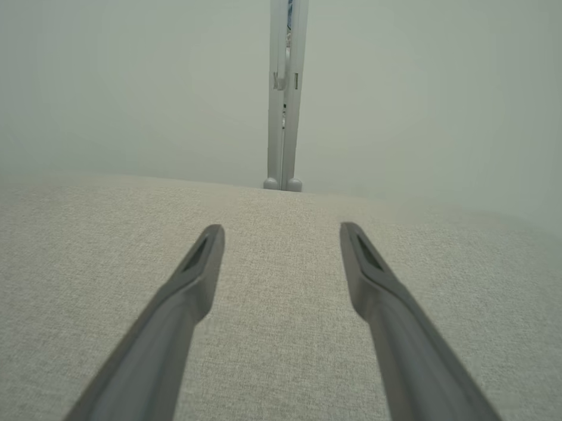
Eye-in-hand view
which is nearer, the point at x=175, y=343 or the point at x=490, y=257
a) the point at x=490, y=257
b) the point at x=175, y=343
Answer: b
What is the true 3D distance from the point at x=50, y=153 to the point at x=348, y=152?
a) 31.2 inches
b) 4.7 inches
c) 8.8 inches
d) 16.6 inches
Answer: a
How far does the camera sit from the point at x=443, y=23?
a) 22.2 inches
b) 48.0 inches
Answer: a
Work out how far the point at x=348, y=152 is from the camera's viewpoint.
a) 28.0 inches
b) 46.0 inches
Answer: a
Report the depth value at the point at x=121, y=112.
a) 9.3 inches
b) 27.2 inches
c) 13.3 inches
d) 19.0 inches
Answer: b
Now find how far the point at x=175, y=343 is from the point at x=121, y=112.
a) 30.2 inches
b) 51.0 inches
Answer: a
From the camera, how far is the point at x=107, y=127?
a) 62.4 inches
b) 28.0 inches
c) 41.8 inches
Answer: b
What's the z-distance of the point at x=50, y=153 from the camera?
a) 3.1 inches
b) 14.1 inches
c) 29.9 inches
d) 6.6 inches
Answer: c
